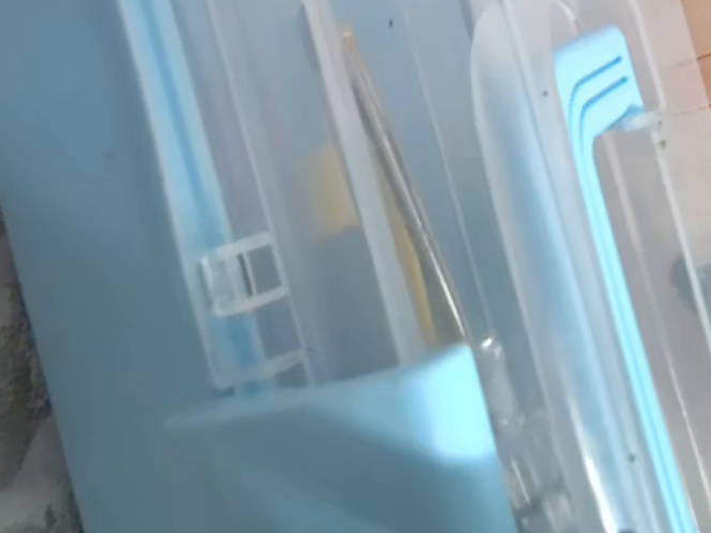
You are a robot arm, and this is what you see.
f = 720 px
Is it the case that the surface at (11, 62) is closer to the camera than the surface at (331, 524)?
Options: No | Yes
No
What's the depth of the surface at (499, 81) in this frame?
Options: 177 millimetres | 106 millimetres | 39 millimetres | 64 millimetres
106 millimetres
What's the depth to the surface at (568, 288)?
Options: 107 millimetres | 160 millimetres | 238 millimetres | 72 millimetres
107 millimetres
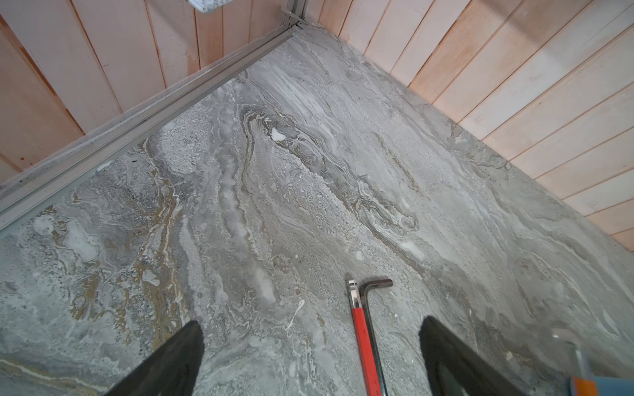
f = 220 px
Is it the case that the surface at (213, 370) is closer to the camera than the surface at (272, 250)?
Options: No | Yes
Yes
What's the depth of the surface at (254, 256) in this frame?
Options: 141 millimetres | 227 millimetres
227 millimetres
What's the depth to the surface at (565, 153)?
Options: 216 millimetres | 104 millimetres | 451 millimetres
451 millimetres
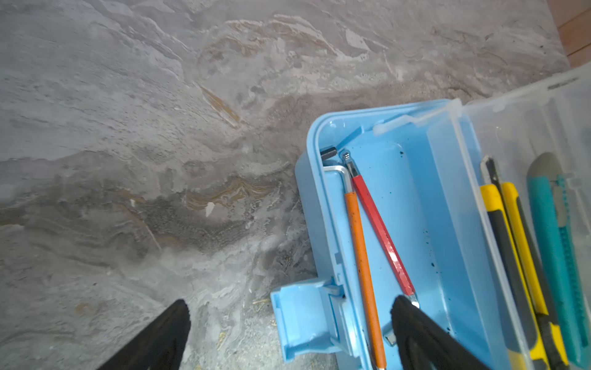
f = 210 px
Is it the case that the surface at (418, 32) is closer to the camera than the surface at (186, 120)?
Options: Yes | No
No
What's the depth of the surface at (445, 157) in this frame?
Options: 95 millimetres | 154 millimetres | 59 millimetres
154 millimetres
What's the depth to the surface at (350, 81)?
Options: 247 millimetres | 89 millimetres | 176 millimetres | 126 millimetres
247 millimetres
